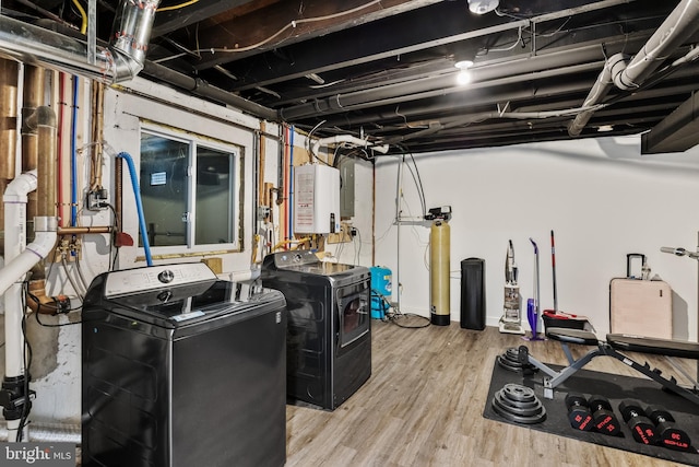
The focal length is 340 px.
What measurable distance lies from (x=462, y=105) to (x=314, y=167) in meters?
1.64

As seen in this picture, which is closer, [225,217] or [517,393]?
[517,393]

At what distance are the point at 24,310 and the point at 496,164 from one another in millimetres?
5039

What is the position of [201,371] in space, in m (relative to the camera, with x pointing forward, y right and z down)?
(1.48, -0.64, 0.60)

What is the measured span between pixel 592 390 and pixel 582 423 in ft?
2.51

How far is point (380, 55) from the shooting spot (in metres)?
2.34

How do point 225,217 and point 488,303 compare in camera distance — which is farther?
point 488,303

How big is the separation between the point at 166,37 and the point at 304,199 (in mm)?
1979

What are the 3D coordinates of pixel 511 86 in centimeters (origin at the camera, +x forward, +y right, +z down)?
(302, 143, -129)

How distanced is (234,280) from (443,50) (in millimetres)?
2520

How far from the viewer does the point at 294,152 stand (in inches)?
157

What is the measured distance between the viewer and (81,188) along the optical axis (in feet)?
6.88

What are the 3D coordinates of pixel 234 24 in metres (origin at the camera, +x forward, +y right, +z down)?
(2.33, -0.78, -1.42)

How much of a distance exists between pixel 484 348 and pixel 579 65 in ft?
9.79

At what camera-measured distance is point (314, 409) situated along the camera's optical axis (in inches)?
106

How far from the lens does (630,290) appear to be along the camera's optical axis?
398cm

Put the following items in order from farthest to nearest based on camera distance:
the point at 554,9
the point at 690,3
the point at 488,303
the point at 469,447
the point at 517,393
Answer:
the point at 488,303
the point at 517,393
the point at 469,447
the point at 554,9
the point at 690,3

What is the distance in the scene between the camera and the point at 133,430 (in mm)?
1488

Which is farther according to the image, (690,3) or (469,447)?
(469,447)

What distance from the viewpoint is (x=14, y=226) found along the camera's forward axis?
1693 mm

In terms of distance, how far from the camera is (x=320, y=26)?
205cm

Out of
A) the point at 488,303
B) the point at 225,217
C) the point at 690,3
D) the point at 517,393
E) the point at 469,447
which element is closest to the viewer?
the point at 690,3

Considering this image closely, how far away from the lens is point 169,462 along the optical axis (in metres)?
1.37
